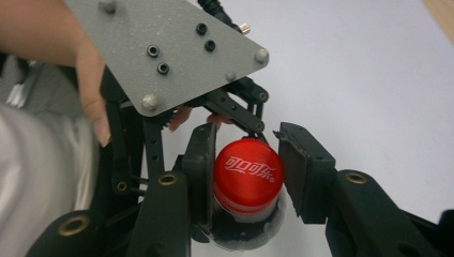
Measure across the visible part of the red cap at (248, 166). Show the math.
Physical span ≈ 3.4 cm
Endpoints: (248, 138), (248, 213)
Span in the image = 213 - 138 = 75 px
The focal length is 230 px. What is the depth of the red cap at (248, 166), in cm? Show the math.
Distance from the camera = focal length * physical span / span in the image = 230 * 3.4 / 75 = 10.4 cm
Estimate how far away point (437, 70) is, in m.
0.352
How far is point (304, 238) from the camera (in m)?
0.253
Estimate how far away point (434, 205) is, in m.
0.263
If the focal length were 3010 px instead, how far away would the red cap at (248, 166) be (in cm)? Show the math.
Distance from the camera = focal length * physical span / span in the image = 3010 * 3.4 / 75 = 136.5 cm
